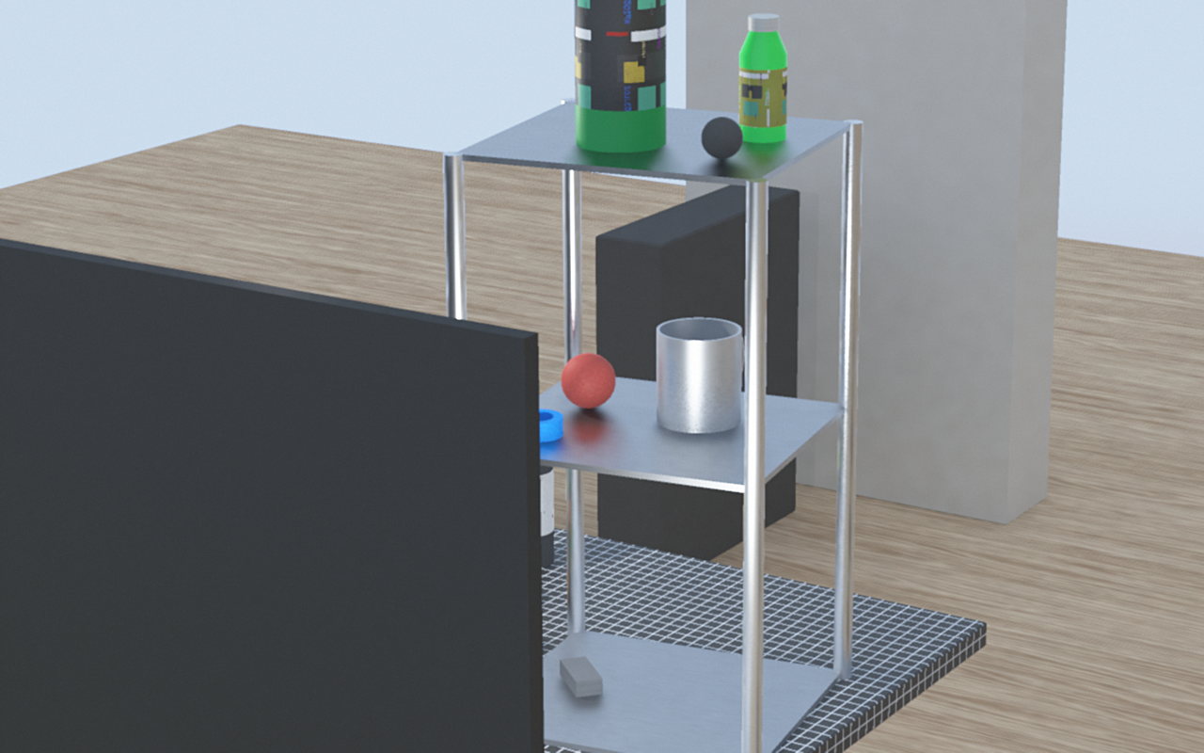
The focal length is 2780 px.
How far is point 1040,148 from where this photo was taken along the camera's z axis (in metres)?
5.304

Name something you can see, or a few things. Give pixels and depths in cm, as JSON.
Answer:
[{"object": "bottle", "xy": [763, 81], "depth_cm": 267.6}, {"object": "mug", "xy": [699, 375], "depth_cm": 276.7}]

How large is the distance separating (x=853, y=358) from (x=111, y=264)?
80.3 centimetres

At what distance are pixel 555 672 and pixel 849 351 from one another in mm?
470

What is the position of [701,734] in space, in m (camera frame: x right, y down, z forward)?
(0.100, 0.361, 2.804)

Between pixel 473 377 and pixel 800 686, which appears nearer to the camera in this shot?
pixel 473 377

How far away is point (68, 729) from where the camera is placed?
262.2 centimetres

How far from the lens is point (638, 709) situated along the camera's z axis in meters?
2.866

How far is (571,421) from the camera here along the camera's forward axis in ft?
9.268

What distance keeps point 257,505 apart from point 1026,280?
314.9 centimetres

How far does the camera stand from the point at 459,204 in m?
2.663

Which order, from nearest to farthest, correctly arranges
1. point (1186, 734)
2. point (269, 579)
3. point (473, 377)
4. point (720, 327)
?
point (473, 377), point (269, 579), point (720, 327), point (1186, 734)

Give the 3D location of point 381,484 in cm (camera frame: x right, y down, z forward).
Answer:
(-18.5, 9.0, 233.0)

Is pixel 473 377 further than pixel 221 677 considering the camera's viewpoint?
No

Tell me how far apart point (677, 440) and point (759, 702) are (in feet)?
0.902

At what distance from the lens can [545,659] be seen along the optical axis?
9.822ft

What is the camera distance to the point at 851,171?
9.154ft

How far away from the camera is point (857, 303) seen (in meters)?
2.833
